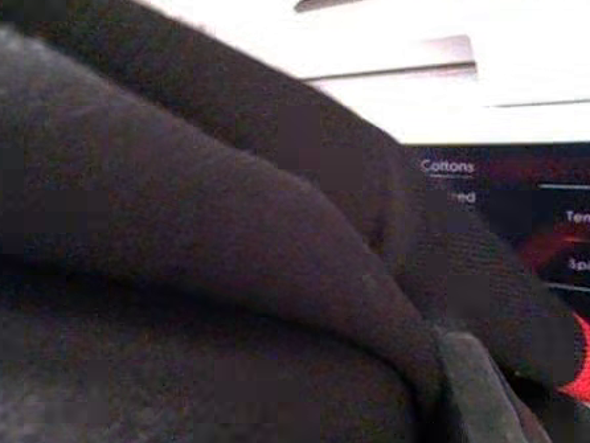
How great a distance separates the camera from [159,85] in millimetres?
66

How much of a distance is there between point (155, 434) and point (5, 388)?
0.016 metres

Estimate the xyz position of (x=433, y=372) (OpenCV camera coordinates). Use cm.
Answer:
(1.8, 2.0, 7.0)

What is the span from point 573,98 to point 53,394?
0.180 m

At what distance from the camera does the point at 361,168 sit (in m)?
0.084

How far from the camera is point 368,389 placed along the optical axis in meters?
0.062

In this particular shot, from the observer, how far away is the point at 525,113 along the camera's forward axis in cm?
19.3

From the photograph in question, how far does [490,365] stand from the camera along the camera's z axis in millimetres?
78

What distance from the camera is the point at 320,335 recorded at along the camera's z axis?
61 mm

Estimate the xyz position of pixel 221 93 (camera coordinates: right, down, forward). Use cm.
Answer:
(-1.0, -1.6, 6.9)

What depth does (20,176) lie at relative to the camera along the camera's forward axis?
58mm

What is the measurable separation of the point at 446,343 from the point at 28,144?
63 mm

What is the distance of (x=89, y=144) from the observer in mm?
59

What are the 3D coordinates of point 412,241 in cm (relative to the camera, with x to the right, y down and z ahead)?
(2.0, 0.4, 9.2)

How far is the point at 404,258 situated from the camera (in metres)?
0.090
